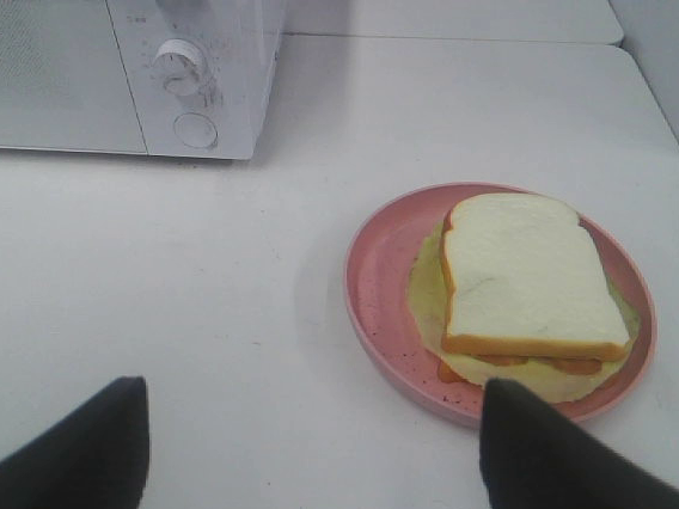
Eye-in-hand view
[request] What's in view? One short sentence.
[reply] A sandwich, a pink plate, a white tabletop, part of a grey appliance with a knob, and two dark gripper fingers.
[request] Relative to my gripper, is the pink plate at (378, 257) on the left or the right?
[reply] right
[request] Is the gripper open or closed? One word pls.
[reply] Open
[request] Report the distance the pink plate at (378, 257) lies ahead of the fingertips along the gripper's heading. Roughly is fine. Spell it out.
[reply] three hundred twenty-seven millimetres
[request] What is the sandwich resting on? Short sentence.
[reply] The sandwich is on a round pink plate.
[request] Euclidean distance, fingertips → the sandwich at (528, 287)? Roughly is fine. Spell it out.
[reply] two hundred ninety-eight millimetres
